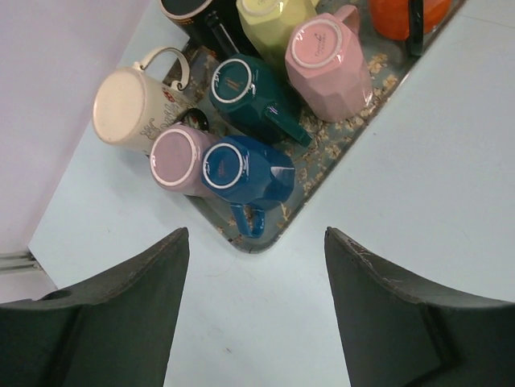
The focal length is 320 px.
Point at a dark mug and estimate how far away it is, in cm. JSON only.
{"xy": [244, 169], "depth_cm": 31.1}
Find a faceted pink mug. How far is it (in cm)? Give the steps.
Pixel: (326, 64)
Edges: (288, 73), (364, 59)
Size in pixels = √((364 − 288)² + (73 − 59)²) = 77 px
Real size ≈ 7.4 cm
Distance = focal length × real size / size in pixels = 320 × 7.4 / 77 = 30.8 cm
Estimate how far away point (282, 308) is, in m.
0.402
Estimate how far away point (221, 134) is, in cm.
45.7
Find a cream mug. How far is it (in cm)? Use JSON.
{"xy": [134, 106], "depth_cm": 38.4}
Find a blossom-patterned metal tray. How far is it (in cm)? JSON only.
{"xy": [387, 58], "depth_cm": 37.0}
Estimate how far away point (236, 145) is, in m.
0.317
